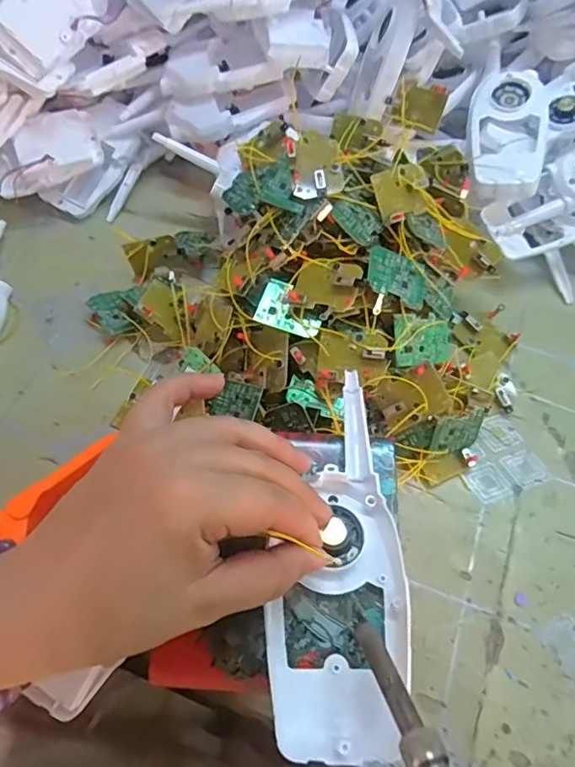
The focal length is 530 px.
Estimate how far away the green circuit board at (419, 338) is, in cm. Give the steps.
Endpoints: (393, 341), (450, 341)
Physical size ≈ 3.7 cm
Size in the image = 450 - 393 = 57 px
Depth = focal length · physical size / size in the image = 530 · 3.7 / 57 = 34.4 cm
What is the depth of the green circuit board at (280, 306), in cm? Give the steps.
Endpoints: (259, 299), (321, 324)
Physical size ≈ 4.3 cm
Size in the image = √((321 - 259)² + (324 - 299)²) = 67 px
Depth = focal length · physical size / size in the image = 530 · 4.3 / 67 = 34.0 cm
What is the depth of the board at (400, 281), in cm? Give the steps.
Endpoints: (367, 264), (427, 291)
Physical size ≈ 4.2 cm
Size in the image = √((427 - 367)² + (291 - 264)²) = 66 px
Depth = focal length · physical size / size in the image = 530 · 4.2 / 66 = 33.7 cm
